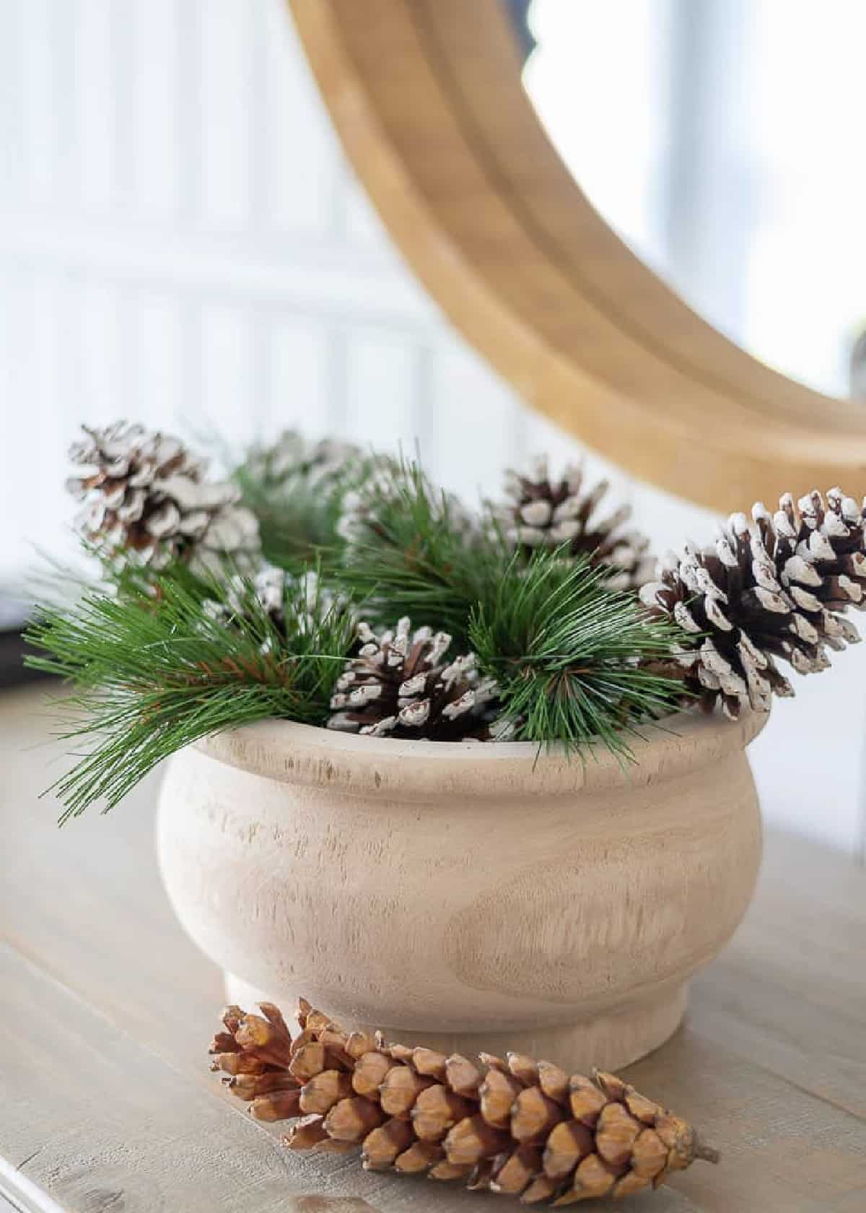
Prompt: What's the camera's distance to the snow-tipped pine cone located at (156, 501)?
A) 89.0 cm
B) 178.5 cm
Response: A

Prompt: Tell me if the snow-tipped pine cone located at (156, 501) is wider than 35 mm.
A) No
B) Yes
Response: B

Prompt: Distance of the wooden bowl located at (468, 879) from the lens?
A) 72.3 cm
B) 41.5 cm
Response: A

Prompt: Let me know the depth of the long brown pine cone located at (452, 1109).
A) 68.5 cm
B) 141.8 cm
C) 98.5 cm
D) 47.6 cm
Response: A

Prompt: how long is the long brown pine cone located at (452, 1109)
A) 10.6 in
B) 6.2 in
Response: B

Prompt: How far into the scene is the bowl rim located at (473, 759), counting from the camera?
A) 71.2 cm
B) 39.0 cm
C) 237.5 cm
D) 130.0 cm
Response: A

